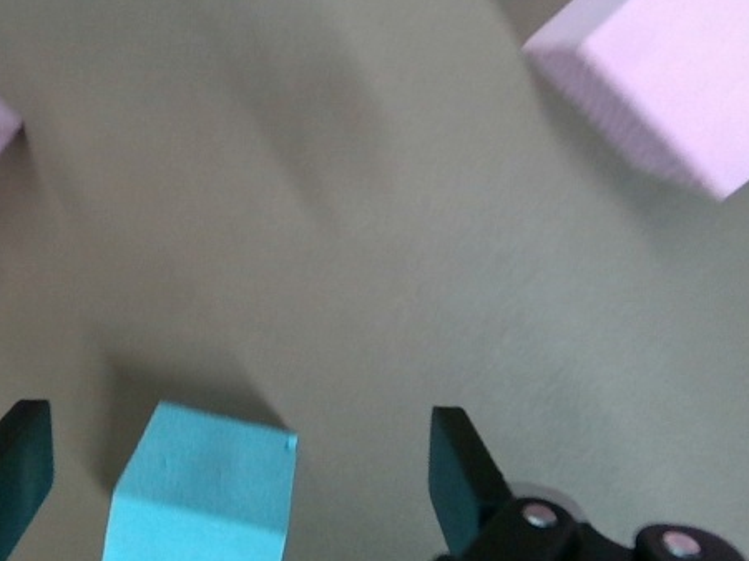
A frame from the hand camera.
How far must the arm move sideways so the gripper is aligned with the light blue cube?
Best guess: 0.017 m left.
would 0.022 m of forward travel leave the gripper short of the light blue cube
yes
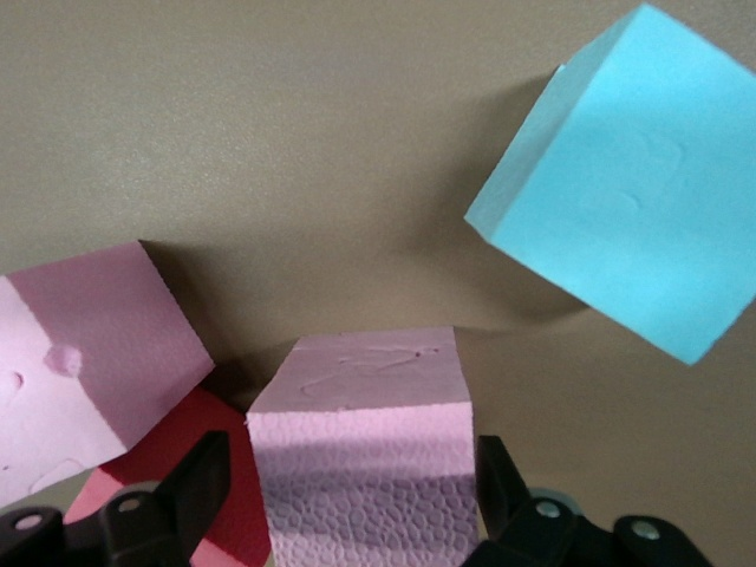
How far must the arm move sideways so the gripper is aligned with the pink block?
Best guess: 0.007 m right.
